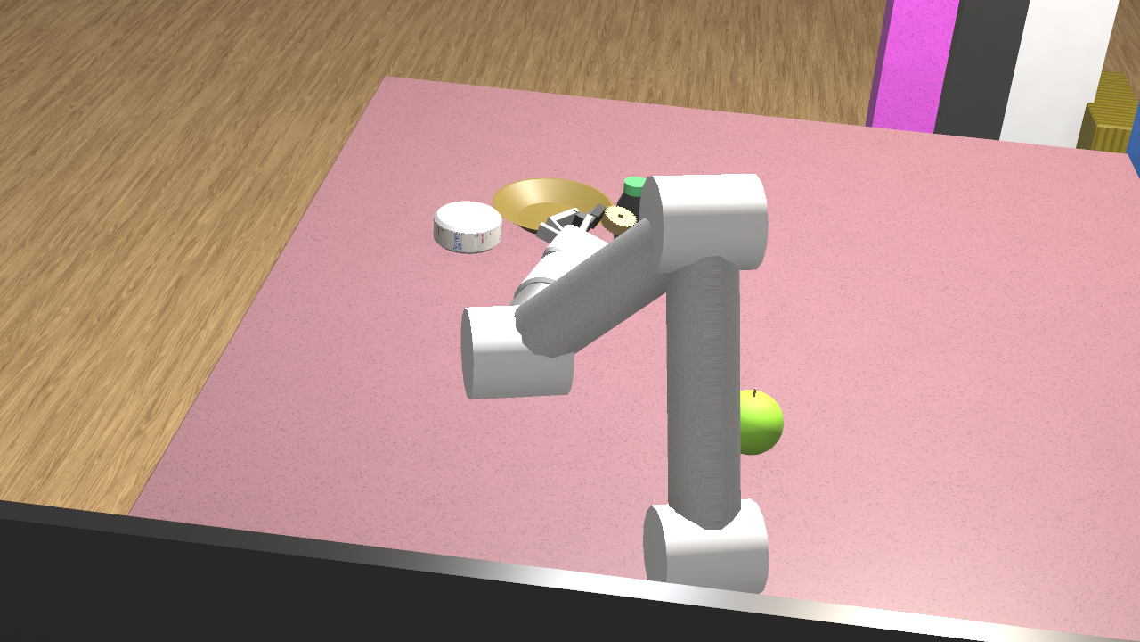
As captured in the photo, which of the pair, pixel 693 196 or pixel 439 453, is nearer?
pixel 693 196

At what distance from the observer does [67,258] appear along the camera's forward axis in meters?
3.55

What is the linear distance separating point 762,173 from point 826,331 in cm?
43.4

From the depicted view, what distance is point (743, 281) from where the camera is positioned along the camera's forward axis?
1951 millimetres

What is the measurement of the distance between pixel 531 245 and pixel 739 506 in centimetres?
75.4

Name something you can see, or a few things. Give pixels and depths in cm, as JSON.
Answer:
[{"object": "gear", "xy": [617, 219], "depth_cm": 157.1}]

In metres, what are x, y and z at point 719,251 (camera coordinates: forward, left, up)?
(1.264, -0.119, 0.055)

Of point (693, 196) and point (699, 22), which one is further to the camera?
point (699, 22)

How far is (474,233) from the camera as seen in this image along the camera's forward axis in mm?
1947

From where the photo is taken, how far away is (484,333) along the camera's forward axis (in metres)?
1.33

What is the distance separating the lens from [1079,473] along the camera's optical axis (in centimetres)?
163.8

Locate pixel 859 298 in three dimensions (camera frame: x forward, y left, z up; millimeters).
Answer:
(1934, -354, 28)

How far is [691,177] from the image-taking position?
1.27 meters

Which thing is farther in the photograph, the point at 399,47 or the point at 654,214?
the point at 399,47

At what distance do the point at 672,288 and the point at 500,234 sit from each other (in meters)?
0.73

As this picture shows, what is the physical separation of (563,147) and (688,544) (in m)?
1.07

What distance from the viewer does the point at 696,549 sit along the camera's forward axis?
1.28 metres

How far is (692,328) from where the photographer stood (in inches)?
50.17
